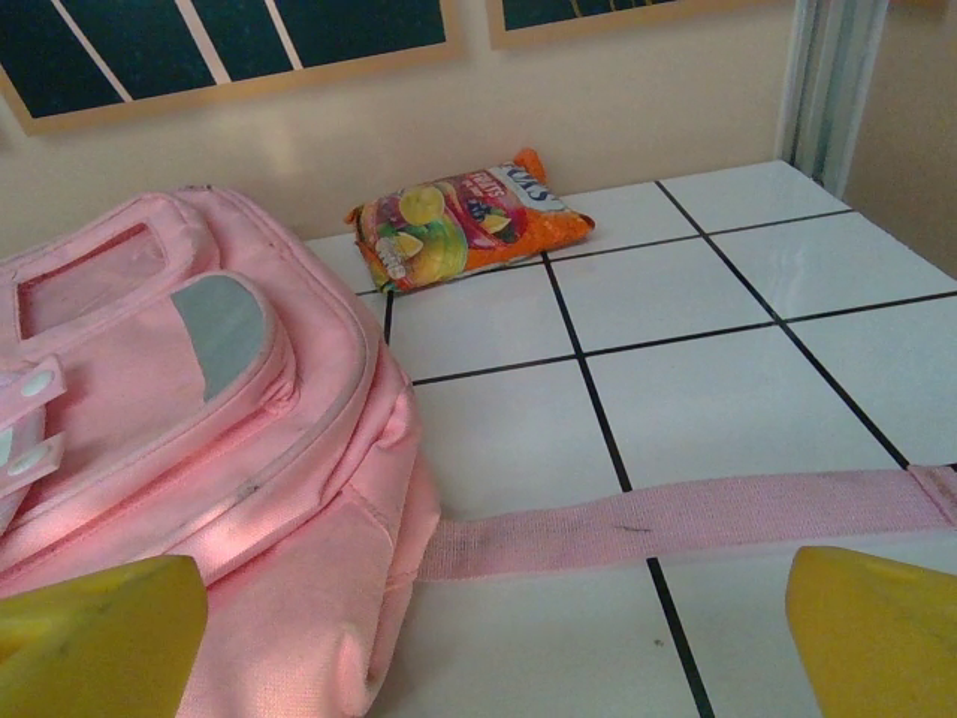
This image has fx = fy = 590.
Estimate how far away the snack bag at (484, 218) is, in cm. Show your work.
Actual span: about 12.9 cm
Endpoints: (362, 257), (554, 196)
Span in pixels = sqrt((554 - 362)^2 + (257 - 196)^2) = 201 px
Distance from the camera = focal length * actual span / span in pixels = 590 * 12.9 / 201 = 37.9 cm
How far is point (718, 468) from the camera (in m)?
0.23
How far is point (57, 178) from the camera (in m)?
0.45
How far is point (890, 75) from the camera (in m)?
0.39
